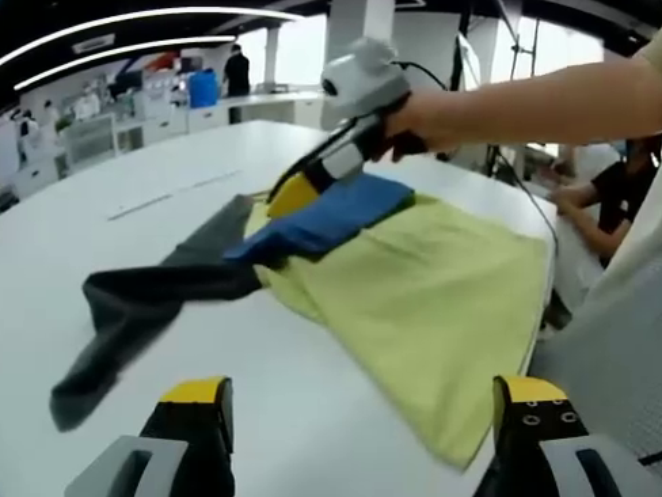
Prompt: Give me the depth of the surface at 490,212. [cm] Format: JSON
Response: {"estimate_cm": 44.1}

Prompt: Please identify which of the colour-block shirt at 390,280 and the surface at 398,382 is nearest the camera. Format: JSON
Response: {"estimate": "surface at 398,382"}

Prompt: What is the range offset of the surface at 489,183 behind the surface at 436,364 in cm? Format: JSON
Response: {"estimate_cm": 38.9}

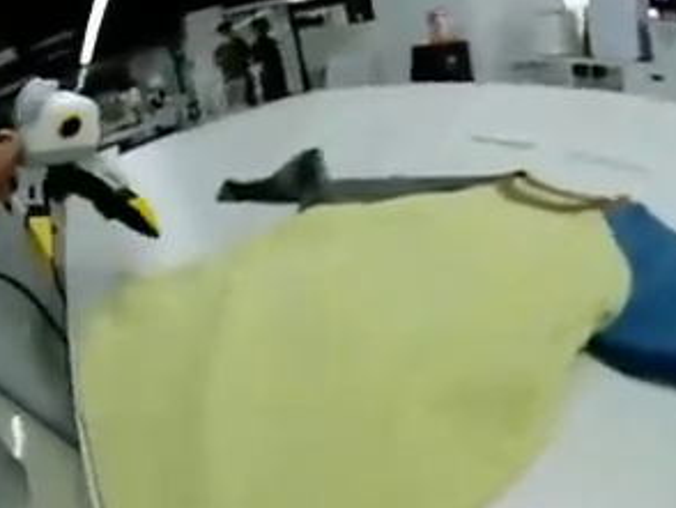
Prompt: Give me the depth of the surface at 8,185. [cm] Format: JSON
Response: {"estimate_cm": 40.1}

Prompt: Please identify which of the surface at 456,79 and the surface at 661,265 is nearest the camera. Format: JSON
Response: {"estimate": "surface at 661,265"}

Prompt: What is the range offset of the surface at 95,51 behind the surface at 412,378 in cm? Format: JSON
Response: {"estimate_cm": 489.2}

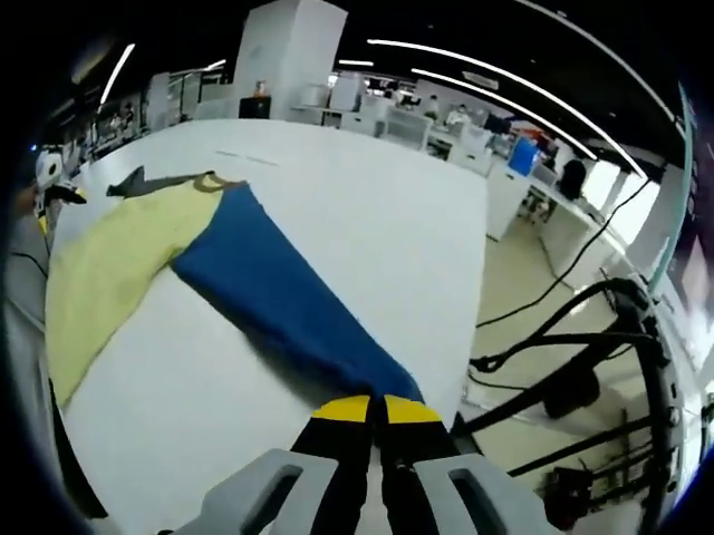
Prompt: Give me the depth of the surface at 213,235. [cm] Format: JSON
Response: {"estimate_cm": 23.8}

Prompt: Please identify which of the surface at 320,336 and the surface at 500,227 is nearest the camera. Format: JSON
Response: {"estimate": "surface at 320,336"}

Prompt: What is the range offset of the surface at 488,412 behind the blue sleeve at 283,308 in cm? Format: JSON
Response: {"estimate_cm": 20.0}

